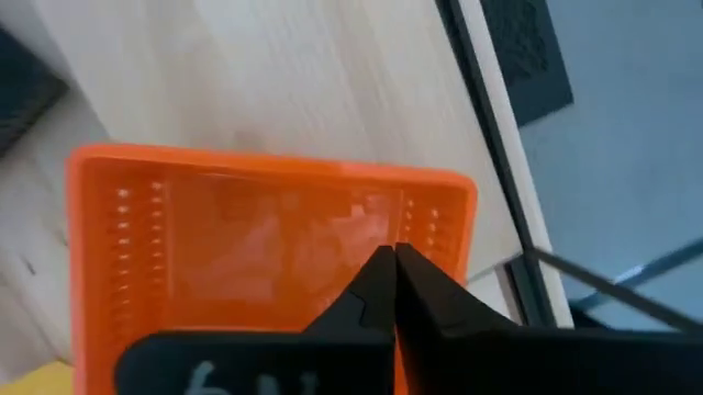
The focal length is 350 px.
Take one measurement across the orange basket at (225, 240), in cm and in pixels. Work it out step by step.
Physical size ~ 15.8 cm
Edge pixels: (72, 271), (466, 258)
Apparent size = sqrt((466 - 72)**2 + (271 - 258)**2) = 394 px
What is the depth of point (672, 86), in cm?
125.1
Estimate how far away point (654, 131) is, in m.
1.267
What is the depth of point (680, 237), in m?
1.362
